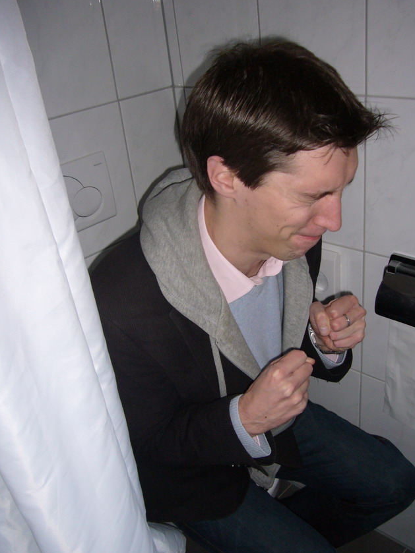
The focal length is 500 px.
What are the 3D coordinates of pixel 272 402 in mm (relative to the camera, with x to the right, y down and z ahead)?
(122, 236, 920)

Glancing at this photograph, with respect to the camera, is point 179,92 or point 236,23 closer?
point 236,23

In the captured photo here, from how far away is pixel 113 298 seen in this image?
0.99m

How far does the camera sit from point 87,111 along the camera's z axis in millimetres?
1292

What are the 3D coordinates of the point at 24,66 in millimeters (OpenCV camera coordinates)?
(-198, -227, 554)

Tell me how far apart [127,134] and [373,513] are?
46.7 inches

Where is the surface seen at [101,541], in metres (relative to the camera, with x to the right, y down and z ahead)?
(-0.16, 0.39, 0.73)

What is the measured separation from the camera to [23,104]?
56 centimetres

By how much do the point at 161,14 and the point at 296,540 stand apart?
1.35 m

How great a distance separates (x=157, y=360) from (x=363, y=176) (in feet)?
2.02

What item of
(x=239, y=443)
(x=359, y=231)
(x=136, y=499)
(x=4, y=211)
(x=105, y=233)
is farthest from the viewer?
(x=105, y=233)

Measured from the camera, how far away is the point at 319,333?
115cm

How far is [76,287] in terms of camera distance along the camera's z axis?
0.65 meters

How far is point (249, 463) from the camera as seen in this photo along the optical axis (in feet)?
3.21

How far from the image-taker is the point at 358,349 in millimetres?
1349

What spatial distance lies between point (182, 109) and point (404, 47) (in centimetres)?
69

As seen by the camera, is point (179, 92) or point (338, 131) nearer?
point (338, 131)

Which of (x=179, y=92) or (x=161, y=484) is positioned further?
(x=179, y=92)

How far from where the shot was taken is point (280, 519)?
1058 millimetres

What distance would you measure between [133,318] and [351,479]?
68cm

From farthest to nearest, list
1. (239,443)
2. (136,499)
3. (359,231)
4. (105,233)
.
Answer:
(105,233)
(359,231)
(239,443)
(136,499)

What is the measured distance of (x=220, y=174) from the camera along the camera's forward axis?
957mm

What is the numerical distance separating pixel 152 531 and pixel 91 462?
422mm
